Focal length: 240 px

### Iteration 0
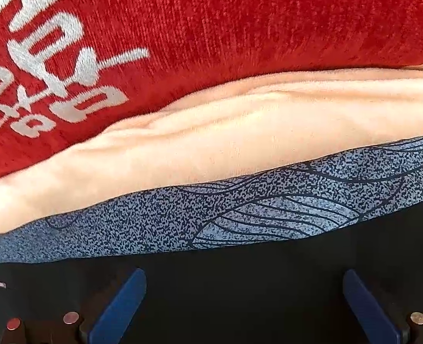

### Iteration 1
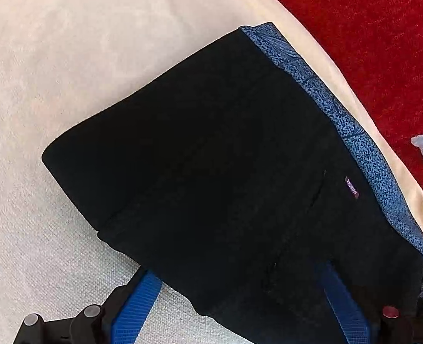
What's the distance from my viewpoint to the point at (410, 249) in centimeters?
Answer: 17.6 centimetres.
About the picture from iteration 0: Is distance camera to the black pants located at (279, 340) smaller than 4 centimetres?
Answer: No.
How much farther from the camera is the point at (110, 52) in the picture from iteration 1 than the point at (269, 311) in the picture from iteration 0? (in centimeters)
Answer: 4.7 centimetres.
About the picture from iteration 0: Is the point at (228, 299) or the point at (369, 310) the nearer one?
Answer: The point at (369, 310).
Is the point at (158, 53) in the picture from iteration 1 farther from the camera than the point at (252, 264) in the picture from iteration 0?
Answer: Yes.
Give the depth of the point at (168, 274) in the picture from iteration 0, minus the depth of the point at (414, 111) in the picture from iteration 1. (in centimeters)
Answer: -7.0 centimetres.
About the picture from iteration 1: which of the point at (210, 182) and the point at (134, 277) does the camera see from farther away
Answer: The point at (210, 182).
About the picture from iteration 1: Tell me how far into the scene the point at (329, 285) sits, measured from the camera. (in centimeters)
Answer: 8.5 centimetres.
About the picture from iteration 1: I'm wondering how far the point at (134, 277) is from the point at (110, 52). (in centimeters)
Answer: 14.4 centimetres.
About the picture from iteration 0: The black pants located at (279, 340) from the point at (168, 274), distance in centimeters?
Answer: 6.6 centimetres.
